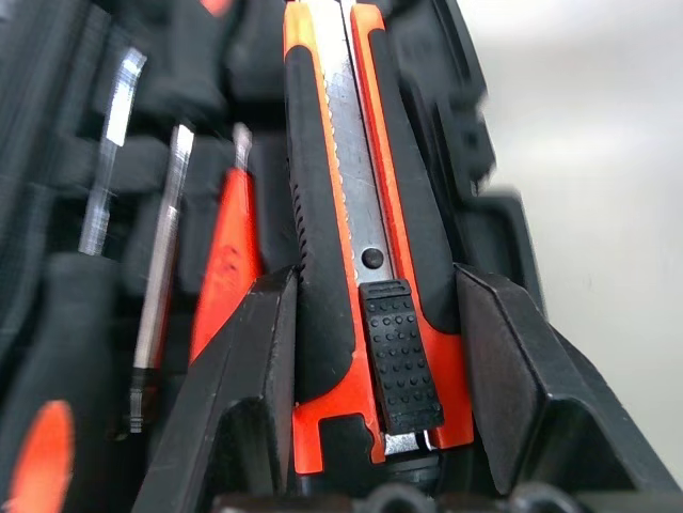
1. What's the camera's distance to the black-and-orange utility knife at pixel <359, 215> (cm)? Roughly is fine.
11 centimetres
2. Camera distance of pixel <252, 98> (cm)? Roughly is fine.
13 centimetres
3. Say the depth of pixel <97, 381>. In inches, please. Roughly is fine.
4 inches
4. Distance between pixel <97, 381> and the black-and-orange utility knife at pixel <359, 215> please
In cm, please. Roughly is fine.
7 centimetres
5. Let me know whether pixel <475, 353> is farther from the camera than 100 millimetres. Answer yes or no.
No
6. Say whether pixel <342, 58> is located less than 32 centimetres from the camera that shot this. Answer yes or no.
Yes
